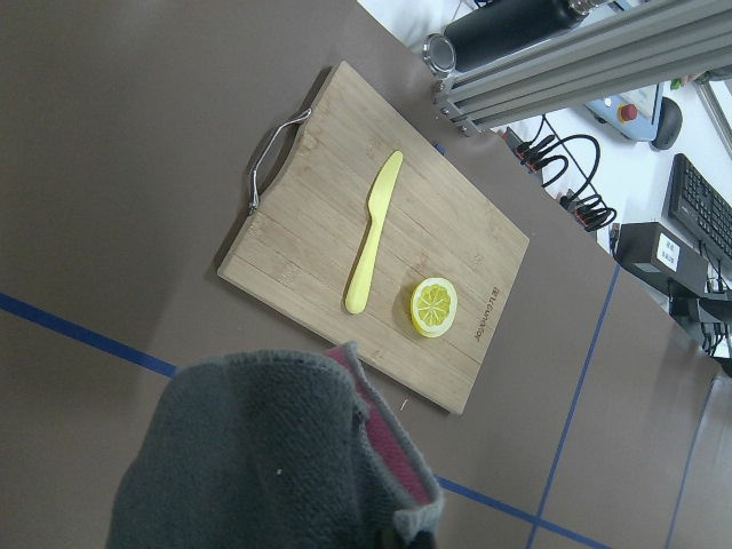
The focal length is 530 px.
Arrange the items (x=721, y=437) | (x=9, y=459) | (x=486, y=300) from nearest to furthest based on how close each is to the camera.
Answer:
1. (x=9, y=459)
2. (x=486, y=300)
3. (x=721, y=437)

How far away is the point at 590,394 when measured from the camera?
2.580ft

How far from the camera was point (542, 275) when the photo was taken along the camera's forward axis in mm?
716

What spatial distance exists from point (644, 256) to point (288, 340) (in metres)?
0.753

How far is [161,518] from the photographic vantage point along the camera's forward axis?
18.2 cm

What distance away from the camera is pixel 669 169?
1112 millimetres

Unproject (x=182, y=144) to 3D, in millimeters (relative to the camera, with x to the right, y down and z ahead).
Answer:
(-152, -110, 439)

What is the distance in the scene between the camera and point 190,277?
0.445 meters

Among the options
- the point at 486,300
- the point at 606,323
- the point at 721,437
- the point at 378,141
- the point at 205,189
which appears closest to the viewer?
the point at 205,189

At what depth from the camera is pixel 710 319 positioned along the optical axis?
3.637 ft

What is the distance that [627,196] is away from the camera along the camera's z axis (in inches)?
40.01

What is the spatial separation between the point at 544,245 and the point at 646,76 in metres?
0.299

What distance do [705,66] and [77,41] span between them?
0.479 metres

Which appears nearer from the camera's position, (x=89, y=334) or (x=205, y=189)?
(x=89, y=334)

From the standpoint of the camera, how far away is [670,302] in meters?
1.103

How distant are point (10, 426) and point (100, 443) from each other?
6.2 cm

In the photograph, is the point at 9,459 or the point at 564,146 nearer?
the point at 9,459

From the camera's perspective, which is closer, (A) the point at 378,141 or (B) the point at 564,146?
(A) the point at 378,141

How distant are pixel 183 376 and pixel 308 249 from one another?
1.004 ft

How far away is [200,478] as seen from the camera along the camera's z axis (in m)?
0.177

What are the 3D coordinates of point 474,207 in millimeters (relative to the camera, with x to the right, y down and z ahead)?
(124, -81, 616)

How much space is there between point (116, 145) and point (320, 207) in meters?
0.178

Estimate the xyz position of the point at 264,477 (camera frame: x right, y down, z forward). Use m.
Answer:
(-0.031, 0.060, 0.161)
